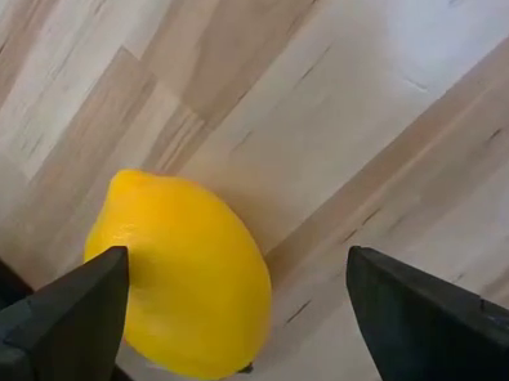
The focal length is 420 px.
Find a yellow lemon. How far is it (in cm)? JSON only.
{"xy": [196, 326], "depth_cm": 11.7}
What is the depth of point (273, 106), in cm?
13.4
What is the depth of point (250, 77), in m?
0.133
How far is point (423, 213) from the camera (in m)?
0.132
